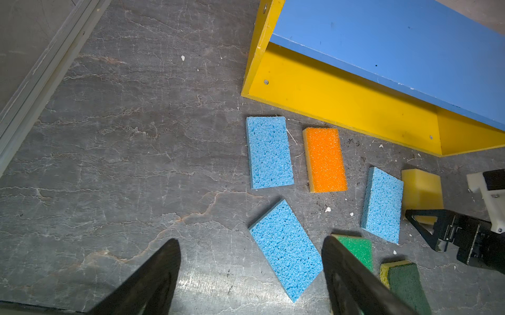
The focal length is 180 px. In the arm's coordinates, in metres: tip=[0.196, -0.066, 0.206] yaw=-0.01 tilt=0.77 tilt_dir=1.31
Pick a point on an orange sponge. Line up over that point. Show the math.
Orange sponge: pixel (321, 140)
Where the gripper would land: (220, 219)
Error right in the picture ≈ 0.184 m
Error up in the picture ≈ 0.131 m
Picture right, in the arm's axes = (cos(yaw), sin(yaw)) = (cos(-0.01), sin(-0.01)) = (1.000, -0.010)
Picture up, in the arm's axes = (-sin(yaw), cos(yaw)) = (0.010, 1.000)
Move = error right × picture right + error up × picture up = 0.184 × (1.000, -0.010) + 0.131 × (0.010, 1.000) = (0.185, 0.129) m
Goal = tip + move = (0.196, -0.066) + (0.185, 0.129) = (0.381, 0.063) m
Distance to move = √(0.185² + 0.129²) = 0.226 m
Lined up before moving (within 0.02 m)? 0.226 ≥ 0.02, so no
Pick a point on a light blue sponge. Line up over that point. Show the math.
Light blue sponge: pixel (384, 186)
Where the gripper would land: (220, 219)
Error right in the picture ≈ 0.325 m
Error up in the picture ≈ 0.052 m
Picture right, in the arm's axes = (cos(yaw), sin(yaw)) = (cos(-0.01), sin(-0.01)) = (1.000, -0.010)
Picture up, in the arm's axes = (-sin(yaw), cos(yaw)) = (0.010, 1.000)
Move = error right × picture right + error up × picture up = 0.325 × (1.000, -0.010) + 0.052 × (0.010, 1.000) = (0.326, 0.049) m
Goal = tip + move = (0.196, -0.066) + (0.326, 0.049) = (0.522, -0.017) m
Distance to move = √(0.326² + 0.049²) = 0.330 m
Lined up before moving (within 0.02 m)? 0.330 ≥ 0.02, so no
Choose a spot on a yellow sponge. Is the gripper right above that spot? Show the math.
Yellow sponge: pixel (421, 183)
Where the gripper would land: (220, 219)
Error right in the picture ≈ 0.409 m
Error up in the picture ≈ 0.059 m
Picture right, in the arm's axes = (cos(yaw), sin(yaw)) = (cos(-0.01), sin(-0.01)) = (1.000, -0.010)
Picture up, in the arm's axes = (-sin(yaw), cos(yaw)) = (0.010, 1.000)
Move = error right × picture right + error up × picture up = 0.409 × (1.000, -0.010) + 0.059 × (0.010, 1.000) = (0.410, 0.055) m
Goal = tip + move = (0.196, -0.066) + (0.410, 0.055) = (0.606, -0.011) m
Distance to move = √(0.410² + 0.055²) = 0.414 m
Lined up (within 0.02 m)? 0.414 ≥ 0.02, so no
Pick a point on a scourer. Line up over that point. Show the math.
Scourer: pixel (400, 272)
Where the gripper would land: (220, 219)
Error right in the picture ≈ 0.318 m
Error up in the picture ≈ -0.090 m
Picture right, in the arm's axes = (cos(yaw), sin(yaw)) = (cos(-0.01), sin(-0.01)) = (1.000, -0.010)
Picture up, in the arm's axes = (-sin(yaw), cos(yaw)) = (0.010, 1.000)
Move = error right × picture right + error up × picture up = 0.318 × (1.000, -0.010) + (-0.090) × (0.010, 1.000) = (0.317, -0.093) m
Goal = tip + move = (0.196, -0.066) + (0.317, -0.093) = (0.513, -0.159) m
Distance to move = √(0.317² + (-0.093)²) = 0.330 m
Lined up before moving (within 0.02 m)? 0.330 ≥ 0.02, so no
